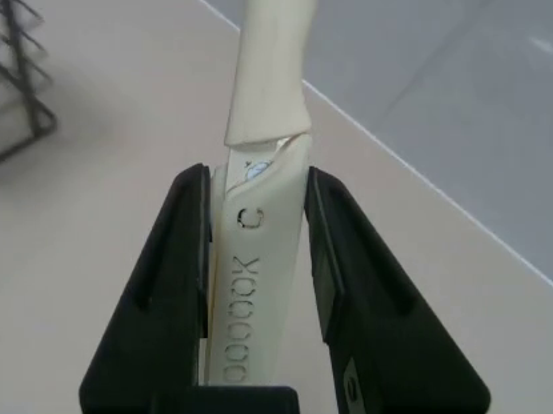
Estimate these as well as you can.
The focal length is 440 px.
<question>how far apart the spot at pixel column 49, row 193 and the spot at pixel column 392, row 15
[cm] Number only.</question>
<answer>38.0</answer>
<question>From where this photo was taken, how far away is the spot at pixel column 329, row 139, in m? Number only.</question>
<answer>0.548</answer>
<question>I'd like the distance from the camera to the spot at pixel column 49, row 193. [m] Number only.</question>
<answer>0.374</answer>
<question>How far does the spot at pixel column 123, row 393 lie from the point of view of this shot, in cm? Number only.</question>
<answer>6.2</answer>
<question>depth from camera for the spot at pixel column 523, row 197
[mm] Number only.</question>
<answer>509</answer>
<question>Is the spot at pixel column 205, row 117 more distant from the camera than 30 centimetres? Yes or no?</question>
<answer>Yes</answer>
